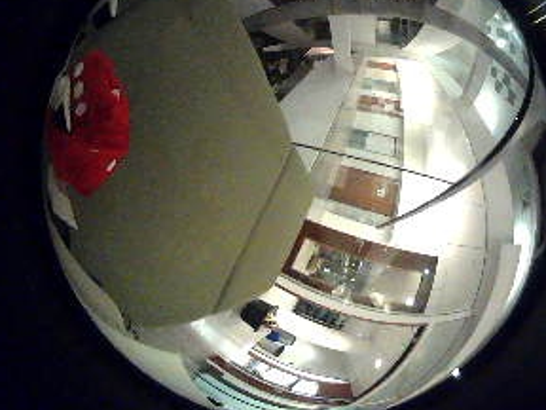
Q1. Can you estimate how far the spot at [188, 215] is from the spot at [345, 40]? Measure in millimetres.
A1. approx 4840 mm

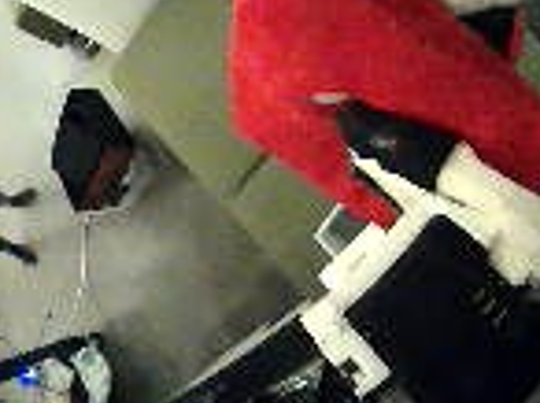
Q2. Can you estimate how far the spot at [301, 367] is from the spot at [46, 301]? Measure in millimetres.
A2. approx 1794 mm

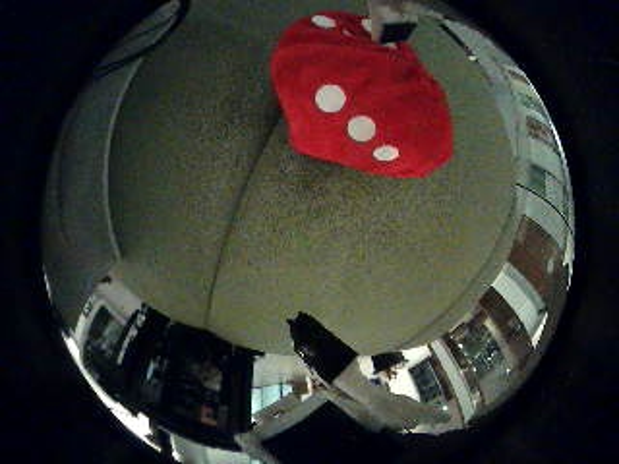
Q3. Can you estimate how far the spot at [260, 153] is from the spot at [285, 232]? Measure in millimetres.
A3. approx 69 mm

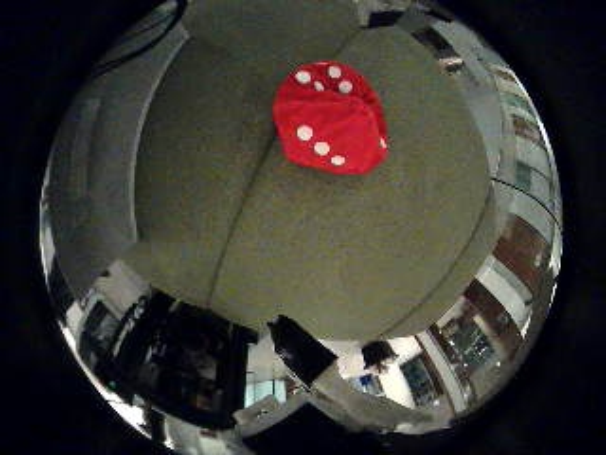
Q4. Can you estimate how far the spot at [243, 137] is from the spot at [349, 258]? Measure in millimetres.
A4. approx 220 mm

